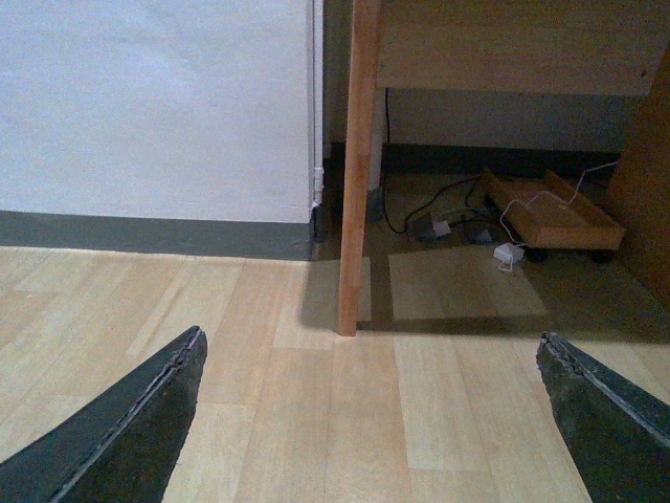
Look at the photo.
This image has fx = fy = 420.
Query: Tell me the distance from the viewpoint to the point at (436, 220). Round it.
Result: 127 cm.
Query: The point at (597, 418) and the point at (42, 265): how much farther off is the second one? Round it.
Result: 98 cm.
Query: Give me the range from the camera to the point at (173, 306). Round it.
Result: 93 cm.
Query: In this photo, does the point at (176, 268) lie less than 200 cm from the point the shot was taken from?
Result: Yes.
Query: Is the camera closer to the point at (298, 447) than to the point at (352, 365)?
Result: Yes.
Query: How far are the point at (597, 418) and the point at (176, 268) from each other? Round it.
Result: 107 cm.
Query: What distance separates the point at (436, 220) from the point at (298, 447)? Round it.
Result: 83 cm.
